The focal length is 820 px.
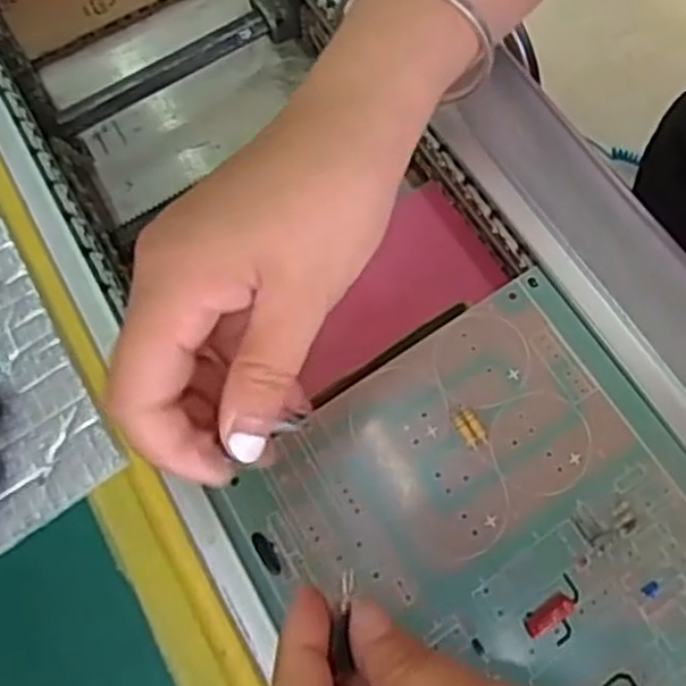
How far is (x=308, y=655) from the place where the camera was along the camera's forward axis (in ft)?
0.761

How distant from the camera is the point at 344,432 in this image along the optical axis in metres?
0.308

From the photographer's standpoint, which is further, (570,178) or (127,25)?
(127,25)

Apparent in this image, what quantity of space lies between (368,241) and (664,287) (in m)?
0.121

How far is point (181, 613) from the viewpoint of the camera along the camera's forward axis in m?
0.289

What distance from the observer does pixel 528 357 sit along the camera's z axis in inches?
12.04

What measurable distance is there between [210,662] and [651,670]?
0.458ft

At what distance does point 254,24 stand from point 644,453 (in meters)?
0.320

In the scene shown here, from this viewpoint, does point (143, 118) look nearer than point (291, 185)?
No

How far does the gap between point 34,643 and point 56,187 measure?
17.4cm

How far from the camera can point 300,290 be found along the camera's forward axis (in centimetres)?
24.1

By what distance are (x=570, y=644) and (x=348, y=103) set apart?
188 mm

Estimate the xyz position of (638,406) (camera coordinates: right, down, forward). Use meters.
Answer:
(0.108, 0.023, 0.294)

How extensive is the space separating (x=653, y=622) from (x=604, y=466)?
0.051 m

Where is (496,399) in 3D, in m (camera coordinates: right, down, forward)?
(0.057, 0.020, 0.303)

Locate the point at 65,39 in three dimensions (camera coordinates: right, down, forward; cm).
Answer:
(-16.9, -18.7, 50.3)

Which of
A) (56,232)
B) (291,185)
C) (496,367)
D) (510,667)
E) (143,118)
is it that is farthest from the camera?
(143,118)

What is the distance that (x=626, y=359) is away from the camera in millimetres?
296

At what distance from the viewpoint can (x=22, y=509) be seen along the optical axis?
30.0 centimetres

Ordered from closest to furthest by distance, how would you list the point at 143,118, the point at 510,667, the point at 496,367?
the point at 510,667, the point at 496,367, the point at 143,118

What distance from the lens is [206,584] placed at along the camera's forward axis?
0.959ft

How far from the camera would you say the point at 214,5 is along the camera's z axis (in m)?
0.510

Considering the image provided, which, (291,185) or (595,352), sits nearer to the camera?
(291,185)
